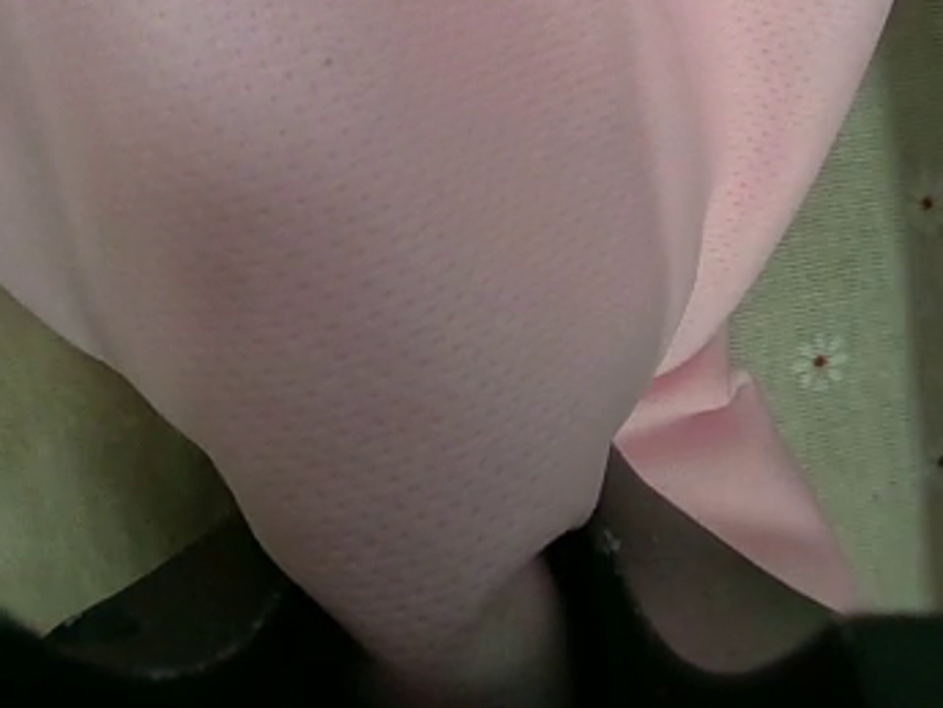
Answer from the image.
Query: Depth of the pink cloth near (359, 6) from the viewer (centimeters)? Just the number.
Result: 8.0
Query: My fingers vs the pink cloth: how far apart, left to right (centimeters)? Just the number. Count right as positive.
Result: -0.7
